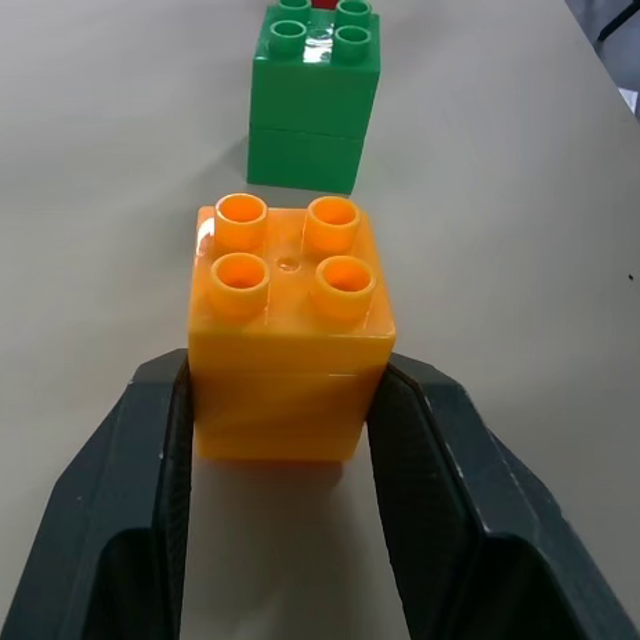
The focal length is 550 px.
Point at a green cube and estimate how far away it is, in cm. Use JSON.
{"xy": [314, 98], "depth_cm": 15.5}
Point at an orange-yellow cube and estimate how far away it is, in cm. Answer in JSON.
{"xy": [288, 340], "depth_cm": 8.5}
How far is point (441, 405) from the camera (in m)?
0.075
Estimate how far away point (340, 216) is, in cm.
9.8
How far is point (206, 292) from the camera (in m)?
0.089
